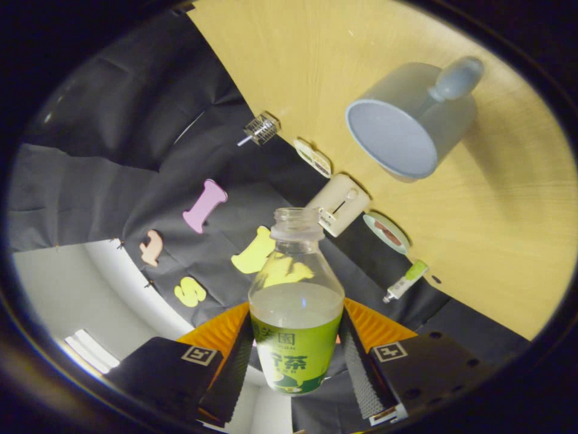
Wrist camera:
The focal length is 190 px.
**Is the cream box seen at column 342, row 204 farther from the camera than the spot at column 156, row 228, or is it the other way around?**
It would be the spot at column 156, row 228.

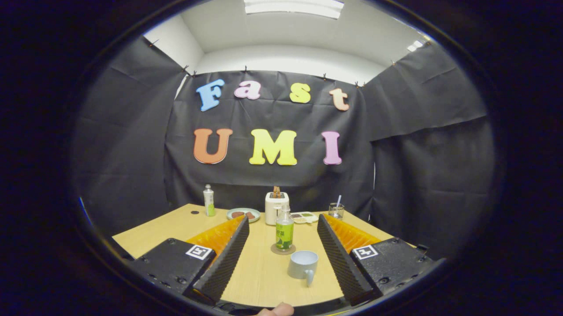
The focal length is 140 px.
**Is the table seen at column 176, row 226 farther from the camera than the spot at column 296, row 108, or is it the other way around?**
It would be the spot at column 296, row 108.

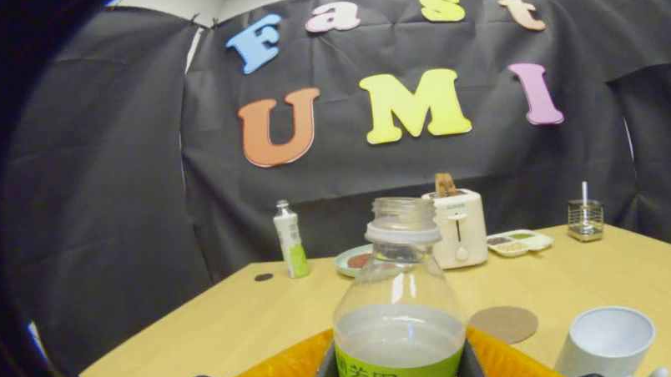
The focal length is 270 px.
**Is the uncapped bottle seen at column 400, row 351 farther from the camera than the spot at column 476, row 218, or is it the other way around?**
It would be the spot at column 476, row 218.

